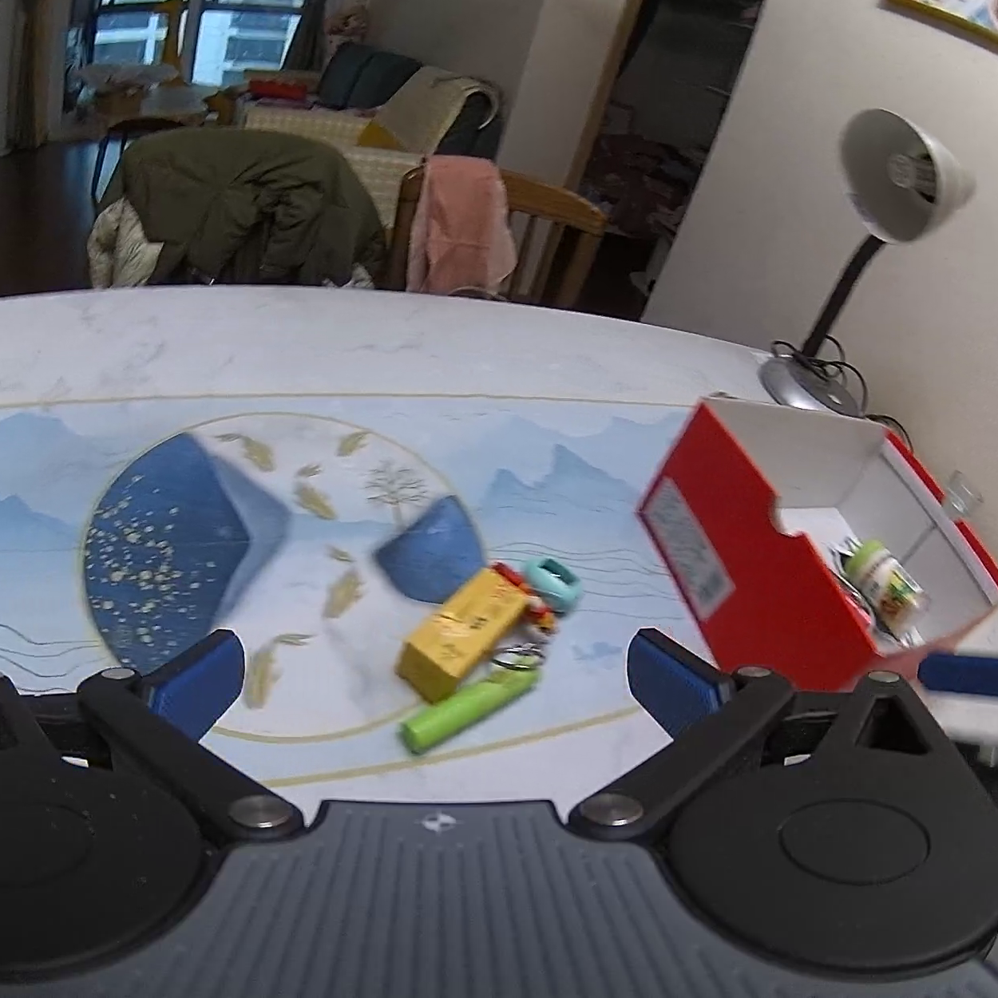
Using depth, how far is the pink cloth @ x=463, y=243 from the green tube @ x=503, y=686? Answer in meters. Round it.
The distance is about 1.03 m.
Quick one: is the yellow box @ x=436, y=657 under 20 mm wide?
No
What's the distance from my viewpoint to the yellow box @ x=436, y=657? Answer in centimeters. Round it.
28 cm from the camera.
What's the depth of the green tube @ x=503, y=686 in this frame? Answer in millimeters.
Around 299 mm.
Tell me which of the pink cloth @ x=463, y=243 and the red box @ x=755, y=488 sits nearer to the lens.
The red box.
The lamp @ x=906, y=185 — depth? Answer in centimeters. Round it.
It's about 41 cm away.
